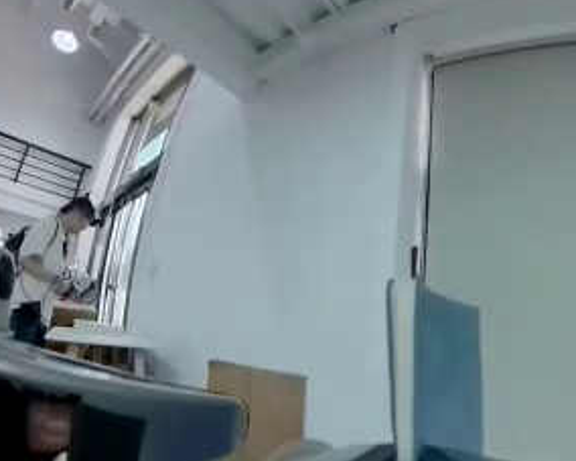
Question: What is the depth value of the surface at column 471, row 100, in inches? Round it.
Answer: 48 inches

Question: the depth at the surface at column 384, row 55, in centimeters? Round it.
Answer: 146 centimeters

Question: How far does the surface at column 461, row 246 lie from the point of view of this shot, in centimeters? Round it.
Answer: 104 centimeters

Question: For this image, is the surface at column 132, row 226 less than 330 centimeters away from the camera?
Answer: no

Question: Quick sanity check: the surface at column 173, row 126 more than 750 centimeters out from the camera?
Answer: no

